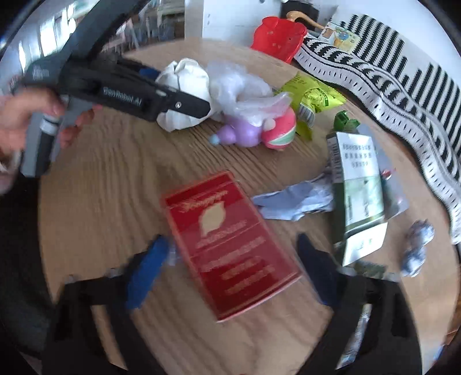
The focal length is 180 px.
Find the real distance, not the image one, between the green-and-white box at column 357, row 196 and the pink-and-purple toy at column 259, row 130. 9.4 centimetres or so.
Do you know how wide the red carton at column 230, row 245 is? Best guess: 5.3 centimetres.
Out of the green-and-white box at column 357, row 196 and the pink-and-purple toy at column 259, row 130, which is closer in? The green-and-white box is closer to the camera.
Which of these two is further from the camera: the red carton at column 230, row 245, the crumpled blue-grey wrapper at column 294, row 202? It would be the crumpled blue-grey wrapper.
